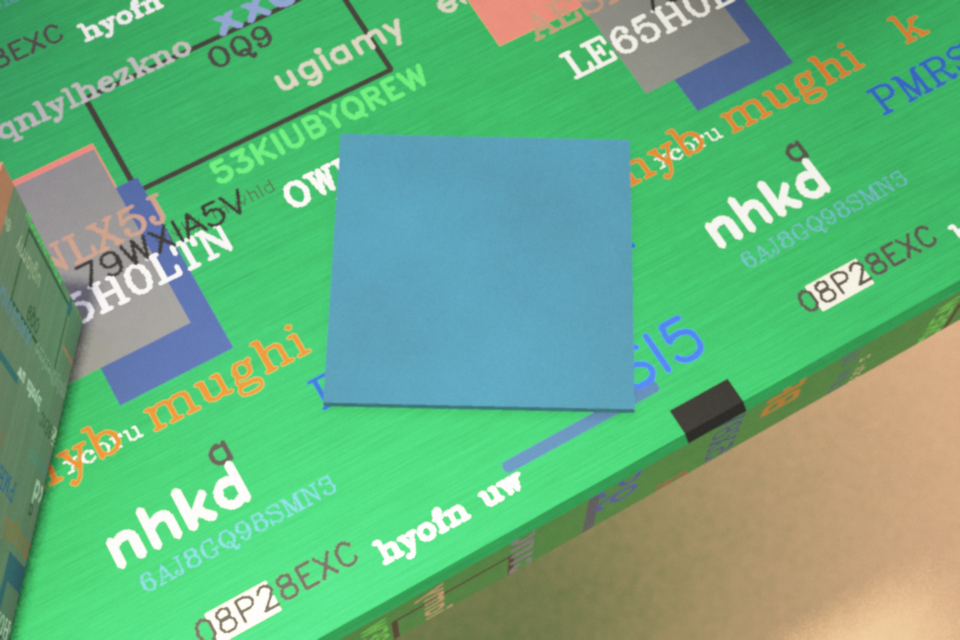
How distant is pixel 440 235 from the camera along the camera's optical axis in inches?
15.77

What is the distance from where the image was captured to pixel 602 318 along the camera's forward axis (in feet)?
1.285

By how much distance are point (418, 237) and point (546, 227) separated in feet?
0.103

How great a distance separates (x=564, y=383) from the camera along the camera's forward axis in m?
0.385

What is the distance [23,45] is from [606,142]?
6.02 inches

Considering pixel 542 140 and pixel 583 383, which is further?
pixel 542 140

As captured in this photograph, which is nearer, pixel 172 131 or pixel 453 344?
pixel 453 344

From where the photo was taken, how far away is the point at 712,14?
431 mm

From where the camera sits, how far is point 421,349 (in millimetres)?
388

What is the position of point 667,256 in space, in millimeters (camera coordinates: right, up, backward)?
(46, 15, -401)

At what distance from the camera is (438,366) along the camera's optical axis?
0.386 meters

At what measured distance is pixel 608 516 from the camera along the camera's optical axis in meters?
0.401

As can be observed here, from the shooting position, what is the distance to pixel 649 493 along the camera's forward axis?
40.4 cm

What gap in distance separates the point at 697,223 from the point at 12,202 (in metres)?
0.165

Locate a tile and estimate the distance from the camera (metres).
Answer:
(482,275), 0.396 metres

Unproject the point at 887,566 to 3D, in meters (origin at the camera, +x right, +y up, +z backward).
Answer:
(0.312, -0.189, -1.258)

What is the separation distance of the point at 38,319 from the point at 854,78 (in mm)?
213
